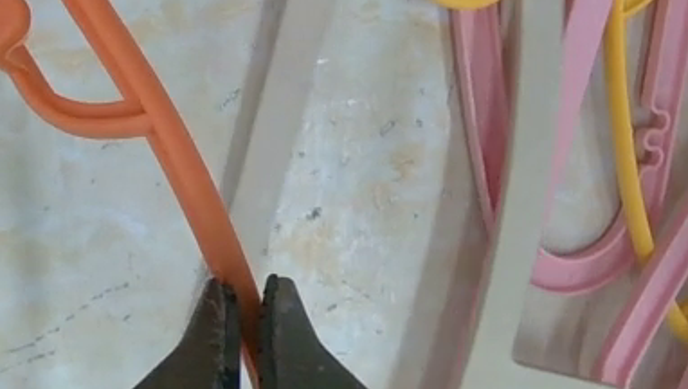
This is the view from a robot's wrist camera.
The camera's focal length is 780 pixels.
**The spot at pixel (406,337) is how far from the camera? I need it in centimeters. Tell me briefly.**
That's 31.5 centimeters.

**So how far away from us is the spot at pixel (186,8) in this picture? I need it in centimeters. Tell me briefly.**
It's about 26.8 centimeters away.

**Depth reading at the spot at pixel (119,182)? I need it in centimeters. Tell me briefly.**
26.9 centimeters from the camera.

